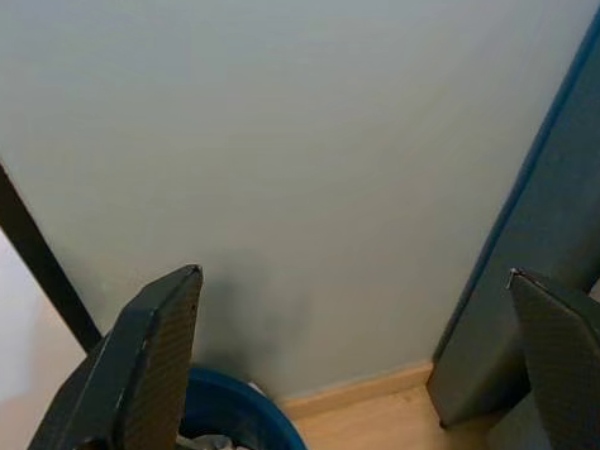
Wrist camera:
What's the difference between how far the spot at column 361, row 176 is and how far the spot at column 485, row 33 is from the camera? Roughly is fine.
4 inches
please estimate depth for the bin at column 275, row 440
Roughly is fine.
23 inches
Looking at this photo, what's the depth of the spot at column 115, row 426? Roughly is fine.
3 inches
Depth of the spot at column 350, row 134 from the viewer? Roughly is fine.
16 inches
